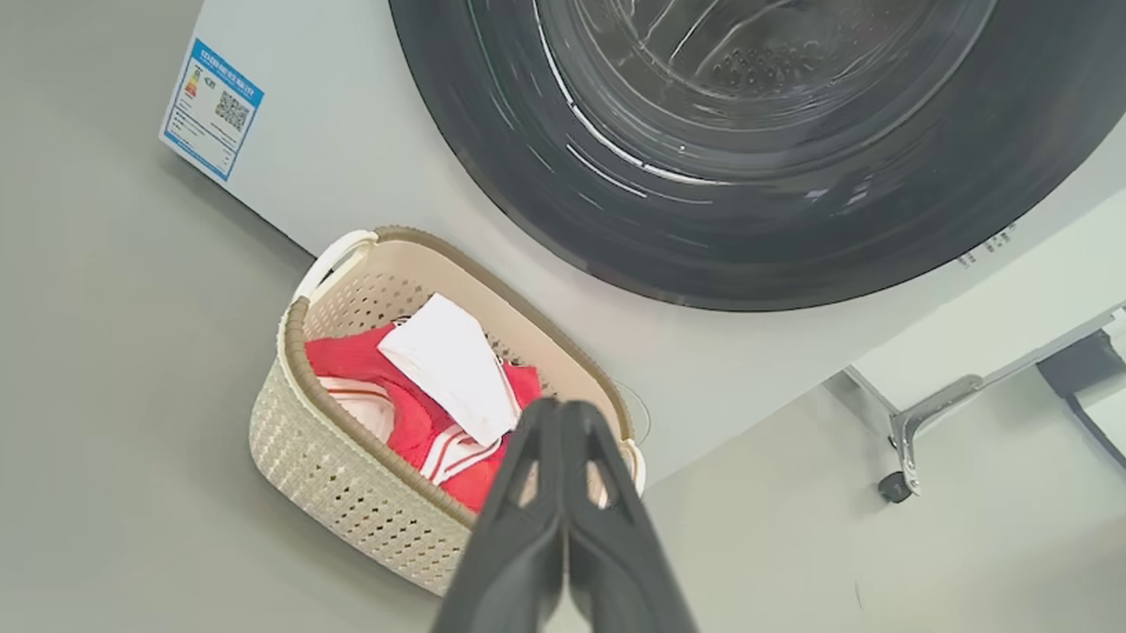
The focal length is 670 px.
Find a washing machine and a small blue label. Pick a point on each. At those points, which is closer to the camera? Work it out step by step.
Washing machine: at (746, 64), depth: about 49.9 cm
Small blue label: at (218, 98), depth: about 55.7 cm
Depths: 49.9 < 55.7
Closer: washing machine
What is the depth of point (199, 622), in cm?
43.9
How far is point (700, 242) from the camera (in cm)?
51.4
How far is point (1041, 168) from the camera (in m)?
0.416
